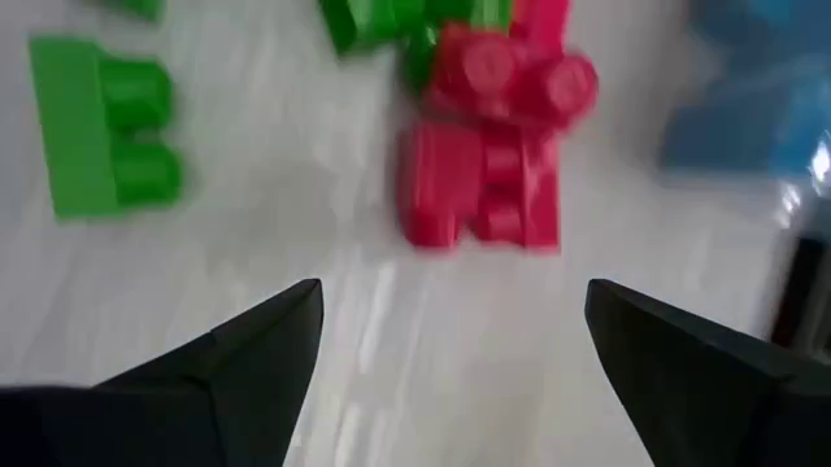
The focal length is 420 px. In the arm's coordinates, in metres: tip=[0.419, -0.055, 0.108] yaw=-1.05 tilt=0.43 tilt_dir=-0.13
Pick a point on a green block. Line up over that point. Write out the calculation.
Green block: pixel (101, 123)
Where the gripper would land: (375, 266)
Gap right in the image ~ -0.107 m
Gap up in the image ~ 0.057 m
Image right, in the arm's axes = (cos(yaw), sin(yaw)) = (cos(-1.05), sin(-1.05)) = (0.498, -0.867)
Image up, in the arm's axes = (-sin(yaw), cos(yaw)) = (0.867, 0.498)
Move = gap right * image right + gap up * image up = -0.107 * (0.498, -0.867) + 0.057 * (0.867, 0.498) = (-0.004, 0.121) m
New position = tip + move = (0.419, -0.055) + (-0.004, 0.121) = (0.415, 0.066) m
Length of the move = sqrt((-0.004)**2 + 0.121**2) = 0.121 m
Lined up before the move (within 0.02 m)? 0.121 >= 0.02, so no
